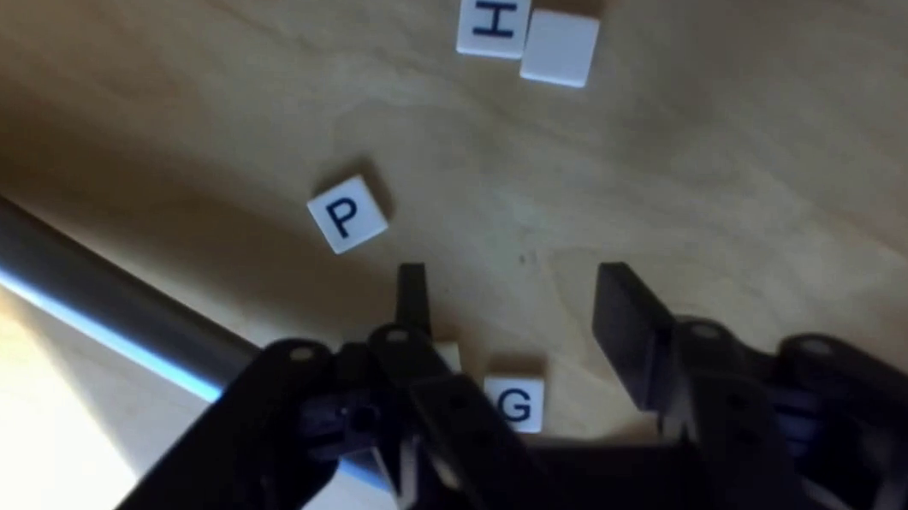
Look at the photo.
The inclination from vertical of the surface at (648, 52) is 90°.
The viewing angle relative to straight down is 16°.
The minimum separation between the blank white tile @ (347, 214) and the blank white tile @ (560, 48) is 5.5cm.
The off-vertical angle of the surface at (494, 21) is 88°.
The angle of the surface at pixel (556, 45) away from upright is 88°.
